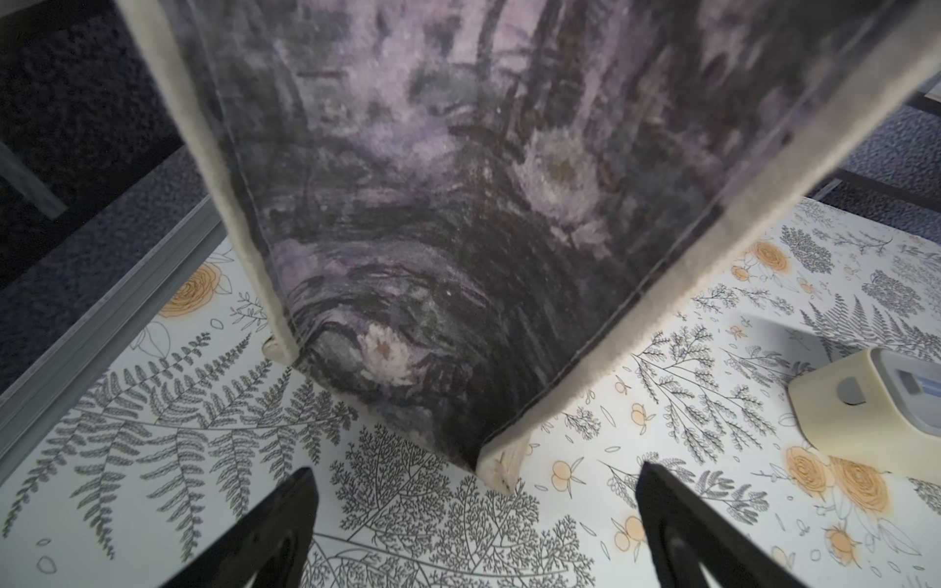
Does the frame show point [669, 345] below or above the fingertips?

above

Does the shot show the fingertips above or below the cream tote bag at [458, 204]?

below

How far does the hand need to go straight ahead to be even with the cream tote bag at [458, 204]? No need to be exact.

0.07 m

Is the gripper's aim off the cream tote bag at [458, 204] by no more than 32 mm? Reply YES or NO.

NO

